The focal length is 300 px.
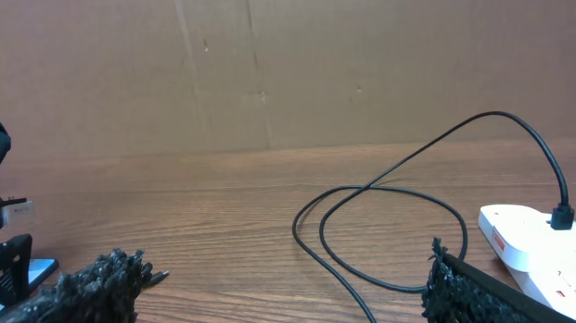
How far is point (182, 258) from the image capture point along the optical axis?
38.0 centimetres

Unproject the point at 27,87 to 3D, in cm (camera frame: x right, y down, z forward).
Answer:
(-61.9, -17.6, 70.3)

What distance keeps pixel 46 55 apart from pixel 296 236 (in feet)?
2.299

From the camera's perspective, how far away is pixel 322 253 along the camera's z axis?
1.179 feet

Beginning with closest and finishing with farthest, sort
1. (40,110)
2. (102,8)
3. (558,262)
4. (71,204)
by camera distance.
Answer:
1. (558,262)
2. (71,204)
3. (102,8)
4. (40,110)

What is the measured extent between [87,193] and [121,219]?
16.3 cm

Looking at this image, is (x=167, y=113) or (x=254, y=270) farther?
(x=167, y=113)

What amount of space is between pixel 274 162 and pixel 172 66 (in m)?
0.293

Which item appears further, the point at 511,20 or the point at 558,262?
the point at 511,20

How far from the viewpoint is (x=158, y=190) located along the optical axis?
55.5cm

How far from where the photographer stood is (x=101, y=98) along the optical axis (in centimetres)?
68.2

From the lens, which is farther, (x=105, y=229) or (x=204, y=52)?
(x=204, y=52)

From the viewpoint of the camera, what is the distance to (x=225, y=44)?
0.585 meters

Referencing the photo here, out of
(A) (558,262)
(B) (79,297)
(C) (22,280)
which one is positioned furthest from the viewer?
(C) (22,280)

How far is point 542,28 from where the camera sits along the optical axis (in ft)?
1.595

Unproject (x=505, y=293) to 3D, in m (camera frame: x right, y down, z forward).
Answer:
(0.048, 0.029, 0.066)

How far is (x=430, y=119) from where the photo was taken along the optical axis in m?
0.578

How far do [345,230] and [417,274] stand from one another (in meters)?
0.101

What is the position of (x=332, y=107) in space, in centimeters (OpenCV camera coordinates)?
(8.9, -10.8, 60.2)

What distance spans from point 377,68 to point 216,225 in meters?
0.398

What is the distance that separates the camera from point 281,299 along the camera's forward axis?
30.7cm

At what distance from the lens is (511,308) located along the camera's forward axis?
0.205 ft

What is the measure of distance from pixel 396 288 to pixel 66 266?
41.4 cm
